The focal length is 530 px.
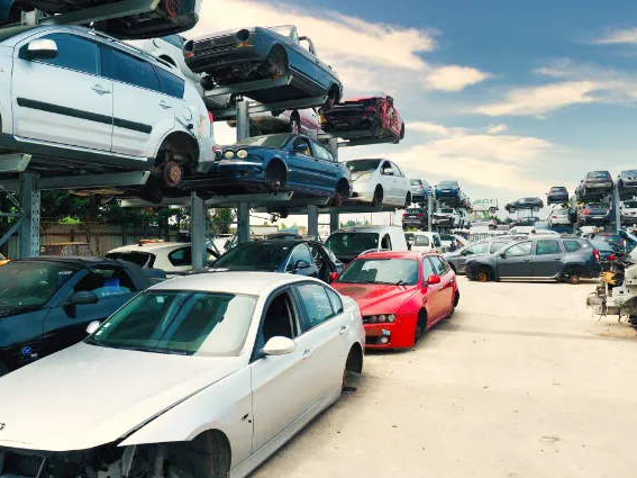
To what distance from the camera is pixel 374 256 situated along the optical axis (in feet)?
29.4

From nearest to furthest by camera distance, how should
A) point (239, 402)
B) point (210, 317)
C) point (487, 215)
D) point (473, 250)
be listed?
point (239, 402) < point (210, 317) < point (473, 250) < point (487, 215)

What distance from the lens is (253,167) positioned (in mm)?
9118

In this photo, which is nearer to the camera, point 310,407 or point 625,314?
point 310,407

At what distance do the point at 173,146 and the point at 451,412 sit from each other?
205 inches

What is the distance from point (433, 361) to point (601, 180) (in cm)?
2354

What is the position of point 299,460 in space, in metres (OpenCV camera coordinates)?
(-0.14, 1.62, 3.87)

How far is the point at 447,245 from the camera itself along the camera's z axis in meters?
25.4

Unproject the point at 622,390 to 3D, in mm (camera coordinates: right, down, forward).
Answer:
(3232, 1611, 5688)

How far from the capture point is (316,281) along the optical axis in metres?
5.06

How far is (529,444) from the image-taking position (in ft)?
13.9

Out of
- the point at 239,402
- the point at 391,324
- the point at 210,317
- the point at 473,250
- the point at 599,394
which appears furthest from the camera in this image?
the point at 473,250

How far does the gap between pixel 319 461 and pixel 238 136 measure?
9359mm

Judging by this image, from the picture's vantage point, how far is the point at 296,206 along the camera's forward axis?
554 inches

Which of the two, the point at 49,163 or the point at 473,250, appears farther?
the point at 473,250

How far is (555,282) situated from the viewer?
1656 cm

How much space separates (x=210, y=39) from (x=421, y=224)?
2220cm

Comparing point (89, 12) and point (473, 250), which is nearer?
point (89, 12)

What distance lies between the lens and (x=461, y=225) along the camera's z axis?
118ft

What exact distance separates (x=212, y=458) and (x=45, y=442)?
3.04ft

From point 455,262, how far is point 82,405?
18.1 meters

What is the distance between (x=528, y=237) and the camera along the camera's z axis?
1742 cm

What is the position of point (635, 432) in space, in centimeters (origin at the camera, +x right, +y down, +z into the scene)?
(266, 163, 451)
